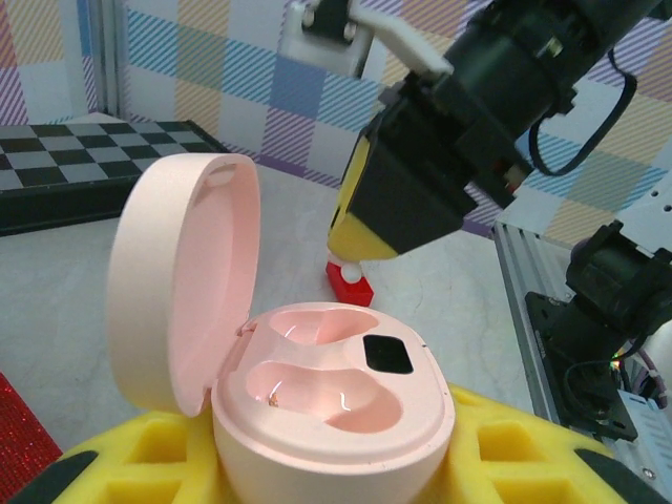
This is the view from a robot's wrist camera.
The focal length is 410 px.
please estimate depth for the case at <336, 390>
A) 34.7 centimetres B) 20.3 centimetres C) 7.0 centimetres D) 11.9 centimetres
C) 7.0 centimetres

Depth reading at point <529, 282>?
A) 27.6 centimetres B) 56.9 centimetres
B) 56.9 centimetres

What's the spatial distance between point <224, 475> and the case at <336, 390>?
2.1 centimetres

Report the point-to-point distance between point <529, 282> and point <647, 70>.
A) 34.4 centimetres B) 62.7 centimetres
A) 34.4 centimetres

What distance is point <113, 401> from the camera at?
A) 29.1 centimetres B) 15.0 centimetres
A) 29.1 centimetres

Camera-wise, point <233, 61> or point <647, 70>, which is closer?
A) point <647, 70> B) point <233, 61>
A) point <647, 70>

